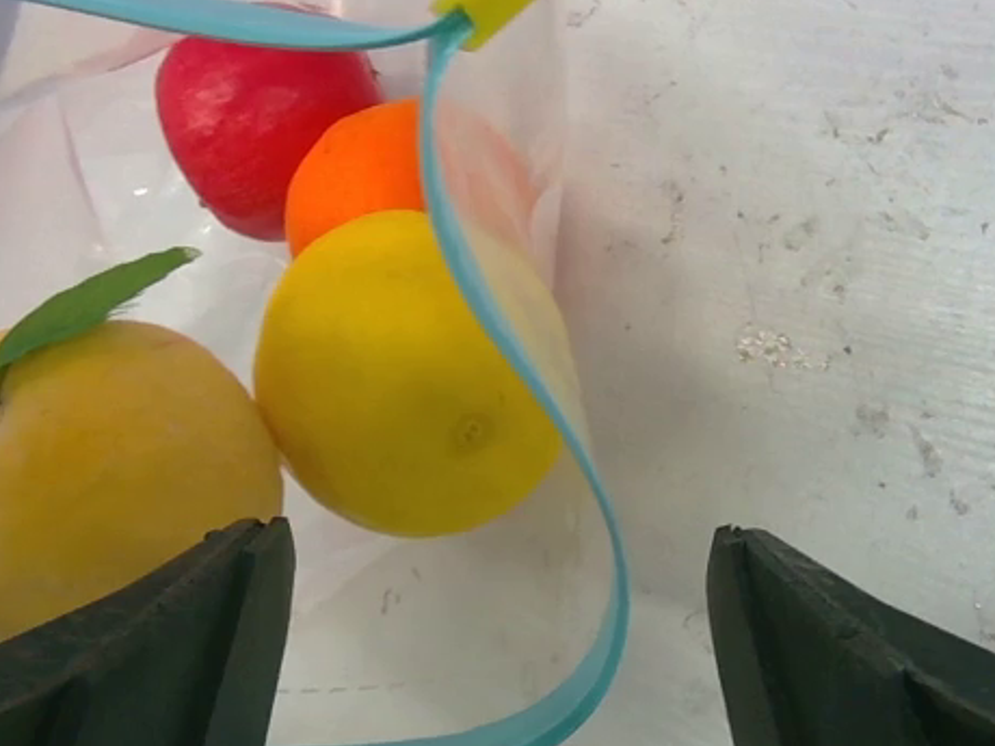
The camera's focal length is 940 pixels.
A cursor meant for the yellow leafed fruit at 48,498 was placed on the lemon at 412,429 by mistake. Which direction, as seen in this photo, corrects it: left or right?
left
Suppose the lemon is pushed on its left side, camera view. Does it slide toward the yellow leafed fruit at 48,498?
no
